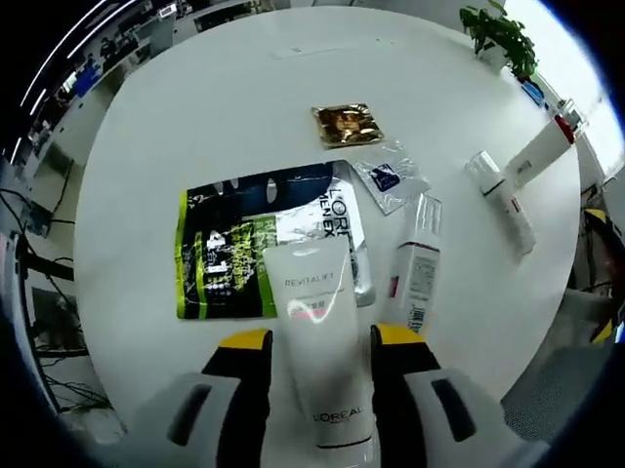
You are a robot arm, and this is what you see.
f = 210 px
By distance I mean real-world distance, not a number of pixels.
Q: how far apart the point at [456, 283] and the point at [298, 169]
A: 0.170 m
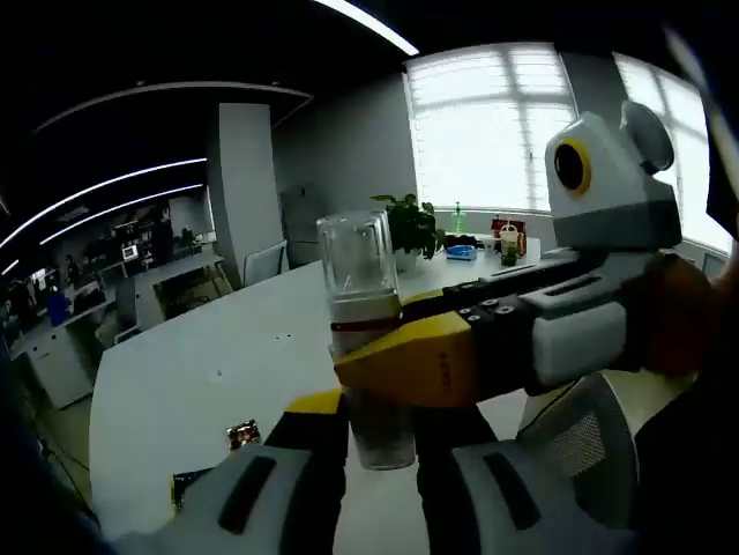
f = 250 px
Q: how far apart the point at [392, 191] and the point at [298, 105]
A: 2.096 m
